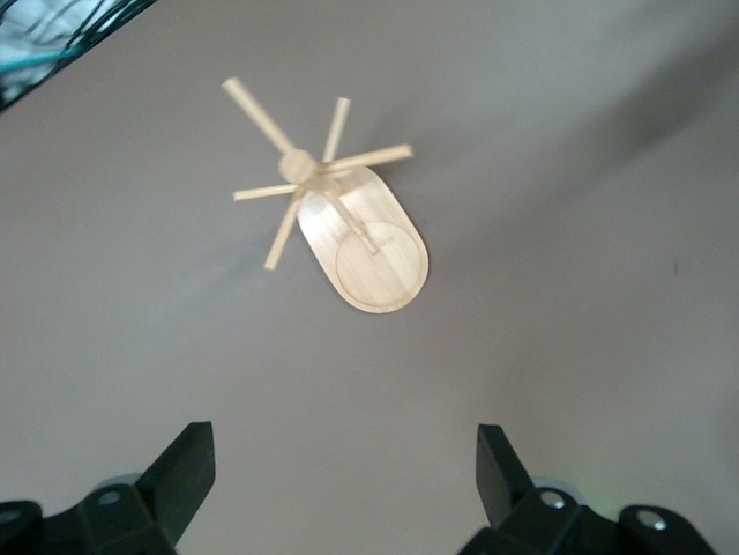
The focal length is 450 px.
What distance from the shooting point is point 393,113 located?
0.61 metres

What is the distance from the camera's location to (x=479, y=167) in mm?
616

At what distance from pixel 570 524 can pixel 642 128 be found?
66.1 cm

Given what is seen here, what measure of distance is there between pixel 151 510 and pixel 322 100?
57.7cm

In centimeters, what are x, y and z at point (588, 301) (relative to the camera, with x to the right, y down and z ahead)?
(31.0, 2.7, 64.3)

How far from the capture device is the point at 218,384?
0.66 meters

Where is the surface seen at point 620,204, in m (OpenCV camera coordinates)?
(0.347, -0.110, 0.623)

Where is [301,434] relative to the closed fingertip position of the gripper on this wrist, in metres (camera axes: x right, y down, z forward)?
(-0.097, 0.165, 0.506)

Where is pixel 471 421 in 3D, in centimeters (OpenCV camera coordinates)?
(14.7, 20.8, 66.9)

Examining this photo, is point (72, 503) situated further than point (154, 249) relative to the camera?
Yes

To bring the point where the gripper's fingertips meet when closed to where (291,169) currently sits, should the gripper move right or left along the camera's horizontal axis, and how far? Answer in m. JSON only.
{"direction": "left", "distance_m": 0.051}

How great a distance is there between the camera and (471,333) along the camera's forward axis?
649mm

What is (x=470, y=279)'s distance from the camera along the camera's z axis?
2.093 ft

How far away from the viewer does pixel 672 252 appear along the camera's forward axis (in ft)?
2.07

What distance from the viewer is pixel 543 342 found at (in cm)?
65.2

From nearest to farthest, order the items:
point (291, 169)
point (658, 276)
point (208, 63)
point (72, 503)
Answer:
point (291, 169), point (208, 63), point (658, 276), point (72, 503)

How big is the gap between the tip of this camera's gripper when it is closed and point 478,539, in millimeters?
85

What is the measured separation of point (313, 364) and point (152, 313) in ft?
0.80

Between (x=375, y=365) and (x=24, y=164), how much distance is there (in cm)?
56.4

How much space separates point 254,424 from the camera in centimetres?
66.8

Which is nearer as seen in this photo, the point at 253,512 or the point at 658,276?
the point at 658,276

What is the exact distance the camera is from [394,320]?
0.65 metres

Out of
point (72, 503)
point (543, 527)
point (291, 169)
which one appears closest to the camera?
point (543, 527)

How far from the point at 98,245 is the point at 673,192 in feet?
2.67

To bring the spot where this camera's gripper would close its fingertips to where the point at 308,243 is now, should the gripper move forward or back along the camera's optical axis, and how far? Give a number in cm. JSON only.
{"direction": "forward", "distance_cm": 45.4}

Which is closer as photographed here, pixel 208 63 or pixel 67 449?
pixel 208 63

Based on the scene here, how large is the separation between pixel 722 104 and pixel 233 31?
0.67 m
